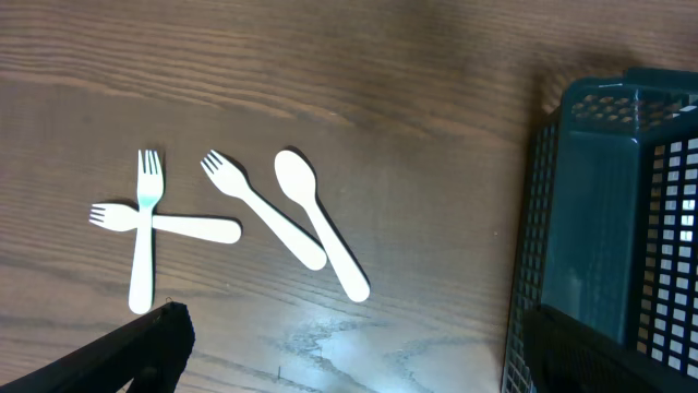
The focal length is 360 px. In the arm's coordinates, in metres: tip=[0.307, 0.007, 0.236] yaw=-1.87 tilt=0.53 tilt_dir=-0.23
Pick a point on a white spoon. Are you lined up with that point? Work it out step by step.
White spoon: at (295, 174)
Spot straight below the gripper: (360, 251)
Error right in the picture ≈ -0.064 m
Error up in the picture ≈ 0.075 m
Picture right, in the arm's axes = (cos(yaw), sin(yaw)) = (cos(-1.87), sin(-1.87)) = (-0.295, -0.956)
Picture up, in the arm's axes = (-sin(yaw), cos(yaw)) = (0.956, -0.295)
Move = error right * picture right + error up * picture up = -0.064 * (-0.295, -0.956) + 0.075 * (0.956, -0.295) = (0.091, 0.039) m
Goal = tip + move = (0.307, 0.007) + (0.091, 0.039) = (0.398, 0.046) m
Length of the move = sqrt(0.091^2 + 0.039^2) = 0.099 m
Lined up (within 0.02 m)? 0.099 >= 0.02, so no
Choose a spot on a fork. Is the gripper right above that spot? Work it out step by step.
Fork: at (226, 176)
Spot straight below the gripper: (360, 251)
Error right in the picture ≈ -0.132 m
Error up in the picture ≈ 0.073 m
Picture right, in the arm's axes = (cos(yaw), sin(yaw)) = (cos(-1.87), sin(-1.87)) = (-0.295, -0.956)
Picture up, in the arm's axes = (-sin(yaw), cos(yaw)) = (0.956, -0.295)
Move = error right * picture right + error up * picture up = -0.132 * (-0.295, -0.956) + 0.073 * (0.956, -0.295) = (0.109, 0.105) m
Goal = tip + move = (0.307, 0.007) + (0.109, 0.105) = (0.416, 0.112) m
Length of the move = sqrt(0.109^2 + 0.105^2) = 0.151 m
Lined up (within 0.02 m)? 0.151 >= 0.02, so no
